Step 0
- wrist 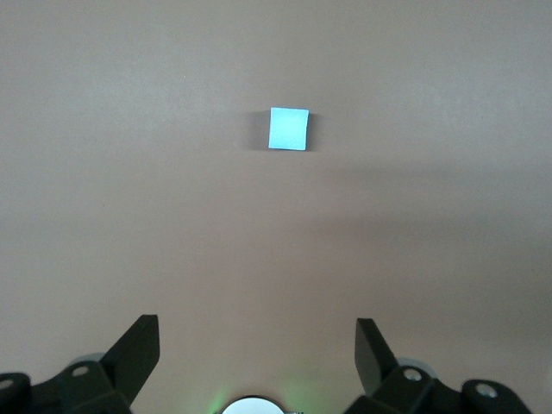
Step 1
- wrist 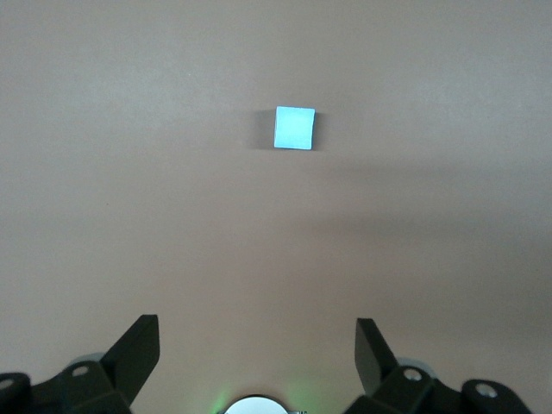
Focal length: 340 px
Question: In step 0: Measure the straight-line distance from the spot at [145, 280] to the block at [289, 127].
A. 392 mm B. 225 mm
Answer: A. 392 mm

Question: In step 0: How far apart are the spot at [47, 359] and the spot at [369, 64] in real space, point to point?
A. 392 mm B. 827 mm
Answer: B. 827 mm

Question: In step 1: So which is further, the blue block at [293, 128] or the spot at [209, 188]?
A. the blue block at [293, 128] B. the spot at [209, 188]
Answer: B. the spot at [209, 188]

